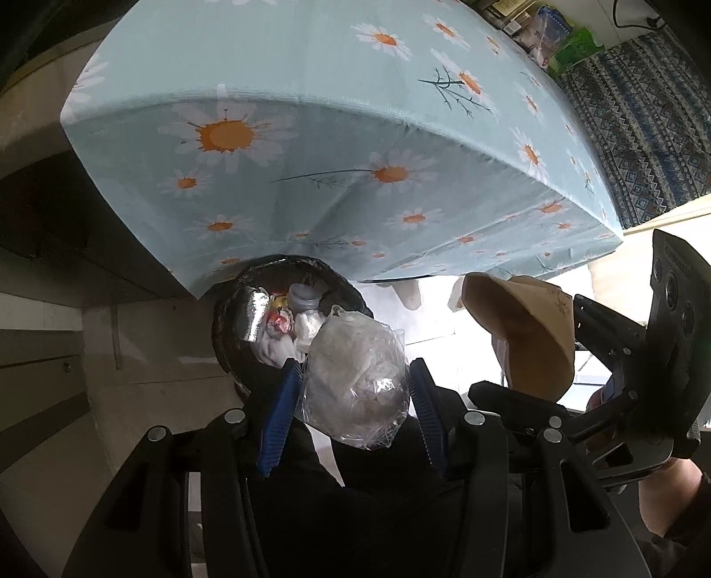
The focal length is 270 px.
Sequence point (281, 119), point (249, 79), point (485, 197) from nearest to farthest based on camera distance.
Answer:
1. point (249, 79)
2. point (281, 119)
3. point (485, 197)

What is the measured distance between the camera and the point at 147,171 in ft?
0.337

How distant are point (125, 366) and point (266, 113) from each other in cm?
95.9

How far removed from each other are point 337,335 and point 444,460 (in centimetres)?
6.5

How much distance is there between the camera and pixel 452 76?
5.37 inches

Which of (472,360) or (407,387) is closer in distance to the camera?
(407,387)

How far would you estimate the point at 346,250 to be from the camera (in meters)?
0.369

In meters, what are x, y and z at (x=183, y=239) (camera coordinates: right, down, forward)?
(-0.161, -0.053, 0.214)

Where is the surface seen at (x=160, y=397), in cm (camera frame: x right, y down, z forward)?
(-64.9, 33.2, 69.1)

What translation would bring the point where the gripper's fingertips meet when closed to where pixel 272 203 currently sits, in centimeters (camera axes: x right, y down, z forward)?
(-6.4, -10.5, 6.2)

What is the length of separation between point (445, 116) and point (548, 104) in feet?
1.109

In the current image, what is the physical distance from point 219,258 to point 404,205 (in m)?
0.240

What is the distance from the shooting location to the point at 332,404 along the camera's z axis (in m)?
0.097

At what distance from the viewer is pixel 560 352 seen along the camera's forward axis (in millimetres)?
98

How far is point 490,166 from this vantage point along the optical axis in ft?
0.509

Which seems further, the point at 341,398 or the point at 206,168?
the point at 206,168

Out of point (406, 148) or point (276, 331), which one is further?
point (276, 331)

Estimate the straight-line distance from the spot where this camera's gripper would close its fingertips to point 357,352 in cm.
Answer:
3.0

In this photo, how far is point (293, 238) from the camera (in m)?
0.306

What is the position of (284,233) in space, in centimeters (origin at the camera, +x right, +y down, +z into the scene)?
(-7.7, -6.7, 28.0)

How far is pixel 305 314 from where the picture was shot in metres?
0.464

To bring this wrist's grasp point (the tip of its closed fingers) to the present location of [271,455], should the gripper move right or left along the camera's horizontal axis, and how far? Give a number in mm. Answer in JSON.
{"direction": "left", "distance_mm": 26}

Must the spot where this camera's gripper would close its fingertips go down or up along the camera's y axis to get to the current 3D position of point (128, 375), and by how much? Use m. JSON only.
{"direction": "down", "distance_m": 0.226}

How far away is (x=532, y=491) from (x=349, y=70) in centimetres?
17.7

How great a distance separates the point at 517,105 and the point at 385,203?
0.173 meters

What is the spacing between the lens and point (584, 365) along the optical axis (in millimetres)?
1051

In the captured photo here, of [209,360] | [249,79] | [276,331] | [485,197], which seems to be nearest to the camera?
[249,79]
